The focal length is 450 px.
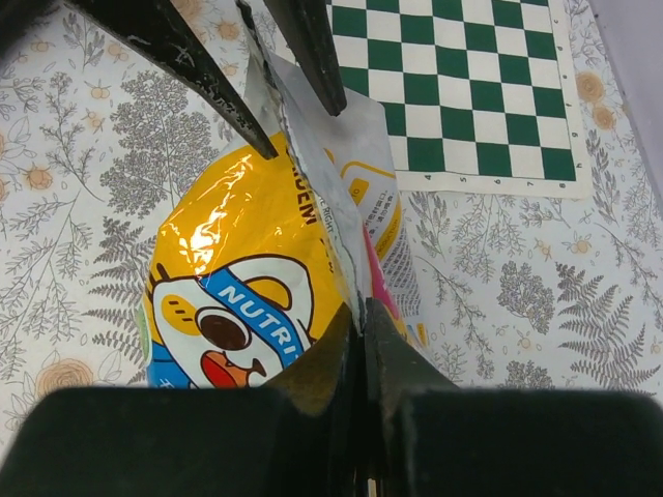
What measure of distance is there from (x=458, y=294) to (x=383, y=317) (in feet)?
1.016

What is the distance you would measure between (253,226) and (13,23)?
1.264 ft

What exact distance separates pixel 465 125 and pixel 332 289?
34.9cm

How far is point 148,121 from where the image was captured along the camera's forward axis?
420 millimetres

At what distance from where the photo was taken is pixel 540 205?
446 millimetres

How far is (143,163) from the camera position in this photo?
410 millimetres

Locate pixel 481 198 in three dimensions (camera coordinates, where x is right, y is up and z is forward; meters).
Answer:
(0.151, 0.050, 0.440)

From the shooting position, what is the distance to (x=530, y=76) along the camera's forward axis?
1.589 feet

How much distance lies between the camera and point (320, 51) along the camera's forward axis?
0.139 metres

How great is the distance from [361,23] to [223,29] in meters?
0.141

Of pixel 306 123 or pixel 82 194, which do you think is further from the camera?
pixel 82 194

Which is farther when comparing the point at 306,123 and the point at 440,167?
the point at 440,167

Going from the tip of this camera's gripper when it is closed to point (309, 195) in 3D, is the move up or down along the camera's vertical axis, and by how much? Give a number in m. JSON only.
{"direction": "up", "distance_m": 0.039}

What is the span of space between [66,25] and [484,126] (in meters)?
0.414

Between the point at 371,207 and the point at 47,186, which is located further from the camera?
the point at 47,186

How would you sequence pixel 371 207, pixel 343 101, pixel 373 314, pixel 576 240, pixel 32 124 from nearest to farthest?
pixel 373 314
pixel 343 101
pixel 371 207
pixel 32 124
pixel 576 240

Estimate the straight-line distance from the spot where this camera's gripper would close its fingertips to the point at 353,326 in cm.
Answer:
3.1

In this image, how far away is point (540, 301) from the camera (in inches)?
16.54

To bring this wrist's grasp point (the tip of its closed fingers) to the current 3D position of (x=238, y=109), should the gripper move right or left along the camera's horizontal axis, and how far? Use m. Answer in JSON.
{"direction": "left", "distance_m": 0.039}

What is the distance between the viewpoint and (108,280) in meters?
0.382

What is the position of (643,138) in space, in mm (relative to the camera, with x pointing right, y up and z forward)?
(359, 127, 487)

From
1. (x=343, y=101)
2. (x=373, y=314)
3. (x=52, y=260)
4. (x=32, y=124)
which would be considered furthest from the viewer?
(x=32, y=124)

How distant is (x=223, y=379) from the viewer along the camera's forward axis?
0.213 meters

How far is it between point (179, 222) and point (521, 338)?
34.1 cm

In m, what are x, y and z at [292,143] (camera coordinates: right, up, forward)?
(-0.012, 0.034, 0.148)

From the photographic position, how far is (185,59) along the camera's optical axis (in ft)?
0.404

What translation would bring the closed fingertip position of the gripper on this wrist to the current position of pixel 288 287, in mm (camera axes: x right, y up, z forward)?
(-27, 5, 27)
